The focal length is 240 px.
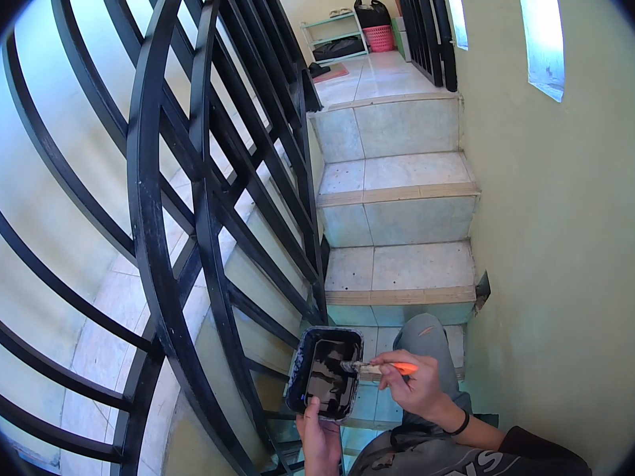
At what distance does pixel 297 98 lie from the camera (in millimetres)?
697

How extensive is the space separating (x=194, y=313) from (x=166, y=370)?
127 mm

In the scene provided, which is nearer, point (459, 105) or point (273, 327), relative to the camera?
point (273, 327)

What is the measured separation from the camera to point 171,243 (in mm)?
585

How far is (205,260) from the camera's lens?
0.38m

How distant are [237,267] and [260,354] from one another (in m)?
0.23

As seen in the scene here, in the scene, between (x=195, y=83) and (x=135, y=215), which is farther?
(x=195, y=83)

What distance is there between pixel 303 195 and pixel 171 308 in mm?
531

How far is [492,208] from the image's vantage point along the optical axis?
1.946 ft

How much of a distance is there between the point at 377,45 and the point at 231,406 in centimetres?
258.9

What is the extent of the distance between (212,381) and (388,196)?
2.461 ft

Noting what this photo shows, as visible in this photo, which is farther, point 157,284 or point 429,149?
point 429,149

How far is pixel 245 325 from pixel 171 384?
0.22 metres

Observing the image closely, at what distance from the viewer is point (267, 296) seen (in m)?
0.59

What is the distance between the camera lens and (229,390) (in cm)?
41.9

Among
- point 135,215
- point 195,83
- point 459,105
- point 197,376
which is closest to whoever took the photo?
point 135,215

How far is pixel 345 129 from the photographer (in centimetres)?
89.6

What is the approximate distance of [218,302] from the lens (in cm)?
39.0

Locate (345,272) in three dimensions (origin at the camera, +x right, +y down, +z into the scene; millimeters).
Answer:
(115, 141, 1001)

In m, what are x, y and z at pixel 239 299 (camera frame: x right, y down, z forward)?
(-0.145, 0.114, 0.429)

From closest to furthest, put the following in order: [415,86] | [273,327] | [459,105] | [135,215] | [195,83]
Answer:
[135,215] < [195,83] < [273,327] < [459,105] < [415,86]

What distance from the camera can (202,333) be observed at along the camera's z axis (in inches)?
14.98

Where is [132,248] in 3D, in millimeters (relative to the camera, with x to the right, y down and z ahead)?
(-251, 14, 259)
